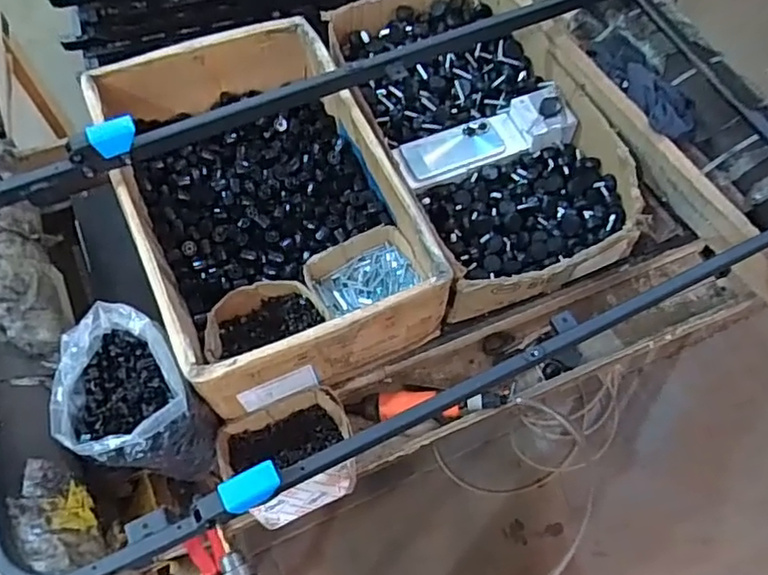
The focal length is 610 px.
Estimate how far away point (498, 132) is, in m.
0.967
